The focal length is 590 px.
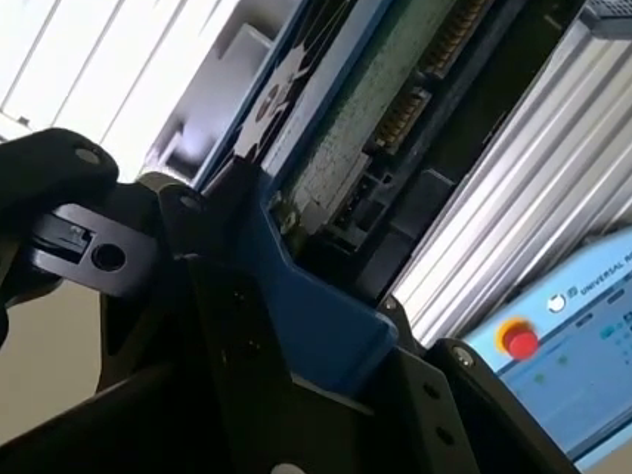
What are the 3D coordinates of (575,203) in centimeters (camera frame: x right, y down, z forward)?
(23.5, -3.1, 55.9)

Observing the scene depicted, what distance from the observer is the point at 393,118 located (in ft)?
0.40

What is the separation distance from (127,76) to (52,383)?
115.9 centimetres

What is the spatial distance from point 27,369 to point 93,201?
1458 millimetres

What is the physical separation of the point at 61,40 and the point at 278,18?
0.567 ft

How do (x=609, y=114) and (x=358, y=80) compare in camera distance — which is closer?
(x=358, y=80)

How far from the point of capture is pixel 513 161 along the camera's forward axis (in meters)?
0.53

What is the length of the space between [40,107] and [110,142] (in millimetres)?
62

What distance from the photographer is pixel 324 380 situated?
4.55 inches

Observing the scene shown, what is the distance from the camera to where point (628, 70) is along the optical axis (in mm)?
522

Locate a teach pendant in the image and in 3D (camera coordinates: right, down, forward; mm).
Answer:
[612, 327], at (279, 85, 583)

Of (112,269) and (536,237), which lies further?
(536,237)

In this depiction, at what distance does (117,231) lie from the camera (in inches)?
4.12

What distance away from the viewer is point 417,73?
0.397ft

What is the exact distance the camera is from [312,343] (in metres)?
0.12

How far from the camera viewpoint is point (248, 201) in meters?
0.14

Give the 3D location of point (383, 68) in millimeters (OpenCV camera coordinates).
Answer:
(14, -37, 129)

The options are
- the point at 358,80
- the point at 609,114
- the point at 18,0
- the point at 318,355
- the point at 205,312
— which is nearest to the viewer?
the point at 205,312
